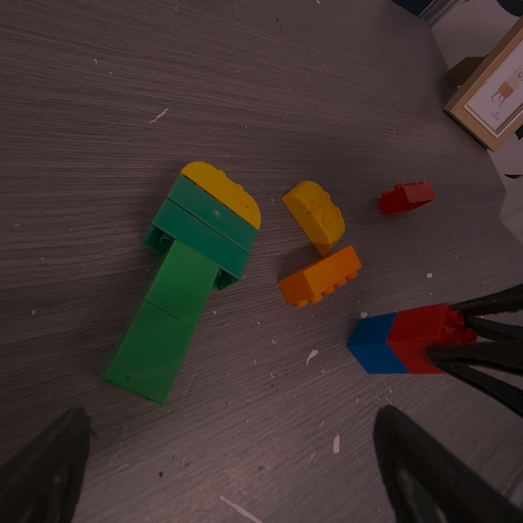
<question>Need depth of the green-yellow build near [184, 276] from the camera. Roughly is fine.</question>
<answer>166 mm.</answer>
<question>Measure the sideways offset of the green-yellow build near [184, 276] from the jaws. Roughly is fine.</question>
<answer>Left: 23 mm.</answer>
